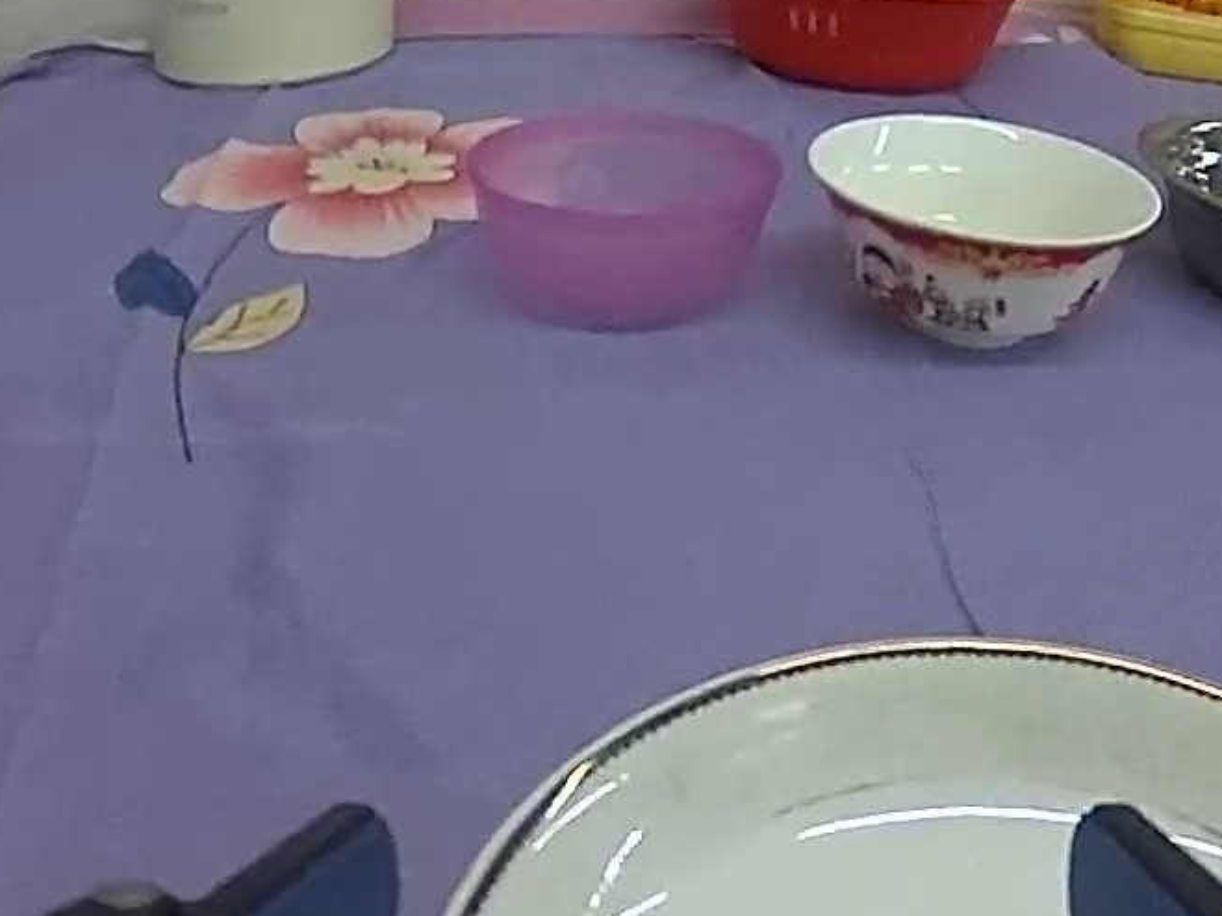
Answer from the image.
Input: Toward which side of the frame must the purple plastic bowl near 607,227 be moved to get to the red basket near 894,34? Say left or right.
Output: right
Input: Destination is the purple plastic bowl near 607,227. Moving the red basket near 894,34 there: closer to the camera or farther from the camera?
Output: closer
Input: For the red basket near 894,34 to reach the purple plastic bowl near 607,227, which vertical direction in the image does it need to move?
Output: down
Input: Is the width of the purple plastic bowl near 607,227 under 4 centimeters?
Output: No.
